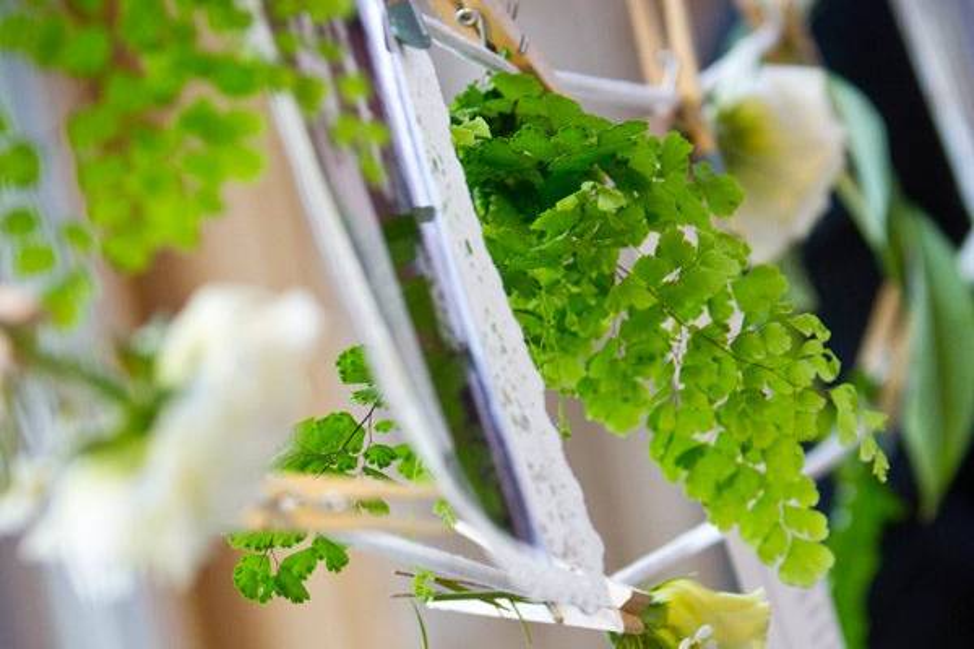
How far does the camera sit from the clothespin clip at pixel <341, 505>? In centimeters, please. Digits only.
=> 59.5
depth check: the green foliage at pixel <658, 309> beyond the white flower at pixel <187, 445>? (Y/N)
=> Y.
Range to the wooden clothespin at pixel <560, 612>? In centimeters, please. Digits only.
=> 73.5
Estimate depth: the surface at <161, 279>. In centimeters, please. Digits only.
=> 98.4
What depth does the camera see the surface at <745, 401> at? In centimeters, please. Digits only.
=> 74.8
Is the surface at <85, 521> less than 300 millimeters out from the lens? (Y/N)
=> N.
